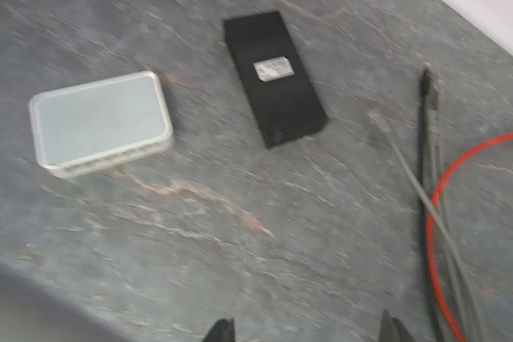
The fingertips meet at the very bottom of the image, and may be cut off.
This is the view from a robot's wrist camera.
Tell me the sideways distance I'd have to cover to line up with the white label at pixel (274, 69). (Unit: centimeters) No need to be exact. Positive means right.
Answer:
-3
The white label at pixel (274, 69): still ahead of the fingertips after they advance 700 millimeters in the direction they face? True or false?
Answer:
False.
